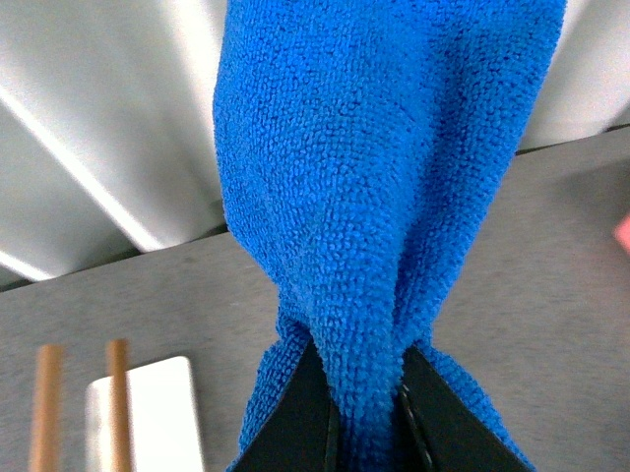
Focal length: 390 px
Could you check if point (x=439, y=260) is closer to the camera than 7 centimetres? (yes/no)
No
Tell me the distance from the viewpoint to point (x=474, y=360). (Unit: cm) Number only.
42.3
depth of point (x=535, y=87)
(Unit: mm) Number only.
101
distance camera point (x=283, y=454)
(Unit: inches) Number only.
2.3
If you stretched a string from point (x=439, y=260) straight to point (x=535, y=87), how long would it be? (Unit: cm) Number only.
5.5
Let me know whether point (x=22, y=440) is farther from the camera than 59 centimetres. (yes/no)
No
